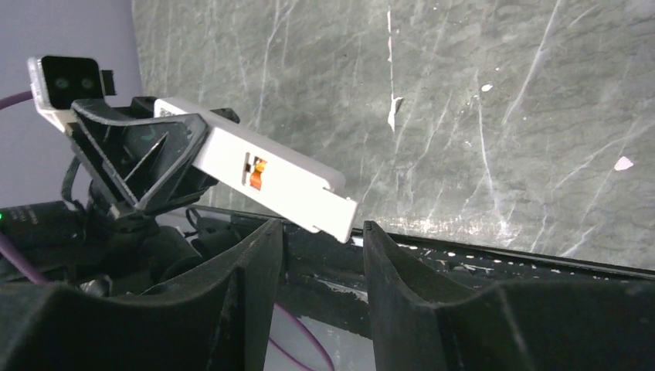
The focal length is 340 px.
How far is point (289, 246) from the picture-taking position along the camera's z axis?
436mm

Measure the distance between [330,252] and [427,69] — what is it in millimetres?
225

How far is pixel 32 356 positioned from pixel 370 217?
0.33 metres

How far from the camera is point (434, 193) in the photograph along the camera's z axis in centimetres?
31.0

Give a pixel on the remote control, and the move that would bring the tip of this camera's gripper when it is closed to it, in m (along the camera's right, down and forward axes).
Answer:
[263, 174], offset (-0.037, -0.024, 0.055)

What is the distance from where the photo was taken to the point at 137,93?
64.2 centimetres

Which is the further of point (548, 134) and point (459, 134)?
point (459, 134)

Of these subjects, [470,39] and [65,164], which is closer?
[470,39]

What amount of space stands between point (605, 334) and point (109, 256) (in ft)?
1.21

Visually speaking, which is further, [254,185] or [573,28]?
[573,28]

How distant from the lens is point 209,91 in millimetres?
491

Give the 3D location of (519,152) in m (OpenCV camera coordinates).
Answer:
(0.146, -0.025, 0.263)

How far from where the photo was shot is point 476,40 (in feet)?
0.88

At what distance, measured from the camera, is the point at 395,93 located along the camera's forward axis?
1.041ft

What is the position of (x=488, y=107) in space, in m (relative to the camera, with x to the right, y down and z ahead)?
(0.126, -0.062, 0.271)

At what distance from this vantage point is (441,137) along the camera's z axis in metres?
0.30

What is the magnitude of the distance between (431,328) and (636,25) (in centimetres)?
27.2

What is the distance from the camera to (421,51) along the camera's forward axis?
296 mm
